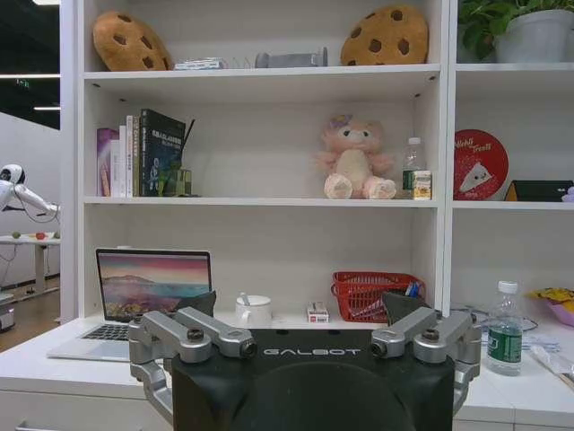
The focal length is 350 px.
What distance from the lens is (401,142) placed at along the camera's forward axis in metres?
1.12

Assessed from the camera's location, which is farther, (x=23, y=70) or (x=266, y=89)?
(x=23, y=70)

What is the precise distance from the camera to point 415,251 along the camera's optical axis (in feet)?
3.54

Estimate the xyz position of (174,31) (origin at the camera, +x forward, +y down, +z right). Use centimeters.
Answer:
(118.8, -63.6, -36.8)

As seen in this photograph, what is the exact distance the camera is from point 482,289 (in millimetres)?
1120

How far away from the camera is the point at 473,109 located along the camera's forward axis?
3.605 feet

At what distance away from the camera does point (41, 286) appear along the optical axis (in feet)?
13.64

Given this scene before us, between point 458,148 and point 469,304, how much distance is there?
1.639ft

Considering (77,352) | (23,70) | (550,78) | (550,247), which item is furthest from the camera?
(23,70)

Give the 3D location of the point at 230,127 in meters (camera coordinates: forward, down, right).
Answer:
(1.178, -0.304, -0.173)

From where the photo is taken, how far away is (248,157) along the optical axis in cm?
117.5

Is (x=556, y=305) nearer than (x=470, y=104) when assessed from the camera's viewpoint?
Yes

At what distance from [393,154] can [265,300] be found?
0.62 metres

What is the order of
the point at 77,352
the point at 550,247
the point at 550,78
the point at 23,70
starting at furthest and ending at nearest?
the point at 23,70, the point at 550,247, the point at 550,78, the point at 77,352

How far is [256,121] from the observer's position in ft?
3.83

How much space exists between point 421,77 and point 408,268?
574 mm

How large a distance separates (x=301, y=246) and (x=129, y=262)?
1.736ft

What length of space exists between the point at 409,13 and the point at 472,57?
0.763 ft

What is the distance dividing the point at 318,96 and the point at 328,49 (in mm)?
188

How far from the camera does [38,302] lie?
382.0 centimetres

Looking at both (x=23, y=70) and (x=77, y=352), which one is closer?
(x=77, y=352)

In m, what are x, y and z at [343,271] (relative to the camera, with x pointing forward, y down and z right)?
(1.146, 0.173, 0.200)

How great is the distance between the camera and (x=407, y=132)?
1.12 metres
